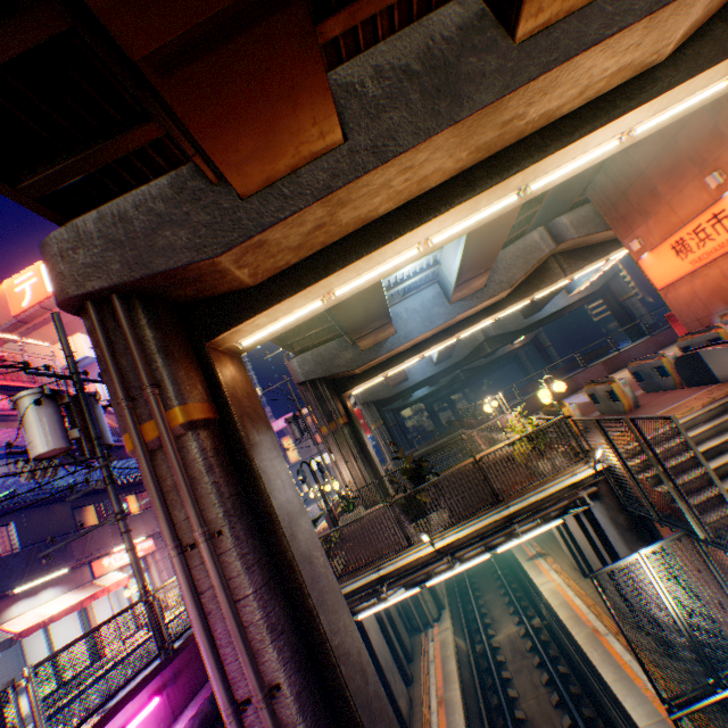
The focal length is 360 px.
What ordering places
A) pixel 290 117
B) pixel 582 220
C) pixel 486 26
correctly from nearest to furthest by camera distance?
pixel 290 117 → pixel 486 26 → pixel 582 220

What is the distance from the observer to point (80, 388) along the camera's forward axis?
31.4 feet

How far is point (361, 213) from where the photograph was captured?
7.21 meters

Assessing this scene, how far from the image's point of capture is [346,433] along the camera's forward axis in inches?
798

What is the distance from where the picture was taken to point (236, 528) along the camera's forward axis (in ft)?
20.9

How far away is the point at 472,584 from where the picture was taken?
22.2 meters

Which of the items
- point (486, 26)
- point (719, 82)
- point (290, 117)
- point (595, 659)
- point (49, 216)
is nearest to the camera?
point (290, 117)

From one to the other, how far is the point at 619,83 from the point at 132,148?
933cm

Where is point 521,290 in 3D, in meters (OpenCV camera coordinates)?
(9.02, -4.20, 20.84)

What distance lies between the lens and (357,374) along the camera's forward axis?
21500 mm

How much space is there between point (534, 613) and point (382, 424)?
1020 inches

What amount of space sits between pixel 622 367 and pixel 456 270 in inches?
595

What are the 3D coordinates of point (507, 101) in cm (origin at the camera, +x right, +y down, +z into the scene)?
(247, -450, 625)

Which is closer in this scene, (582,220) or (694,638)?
(694,638)

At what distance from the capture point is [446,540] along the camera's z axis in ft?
30.3

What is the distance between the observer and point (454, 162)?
710 centimetres

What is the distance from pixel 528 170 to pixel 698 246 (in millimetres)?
10530

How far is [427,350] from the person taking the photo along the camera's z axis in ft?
70.4

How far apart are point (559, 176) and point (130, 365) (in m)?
10.1

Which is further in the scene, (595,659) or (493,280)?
(493,280)

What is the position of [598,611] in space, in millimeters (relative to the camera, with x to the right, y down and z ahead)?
(8581, 9038, 13297)

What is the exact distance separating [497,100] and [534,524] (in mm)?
10790

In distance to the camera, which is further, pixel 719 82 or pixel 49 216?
pixel 719 82
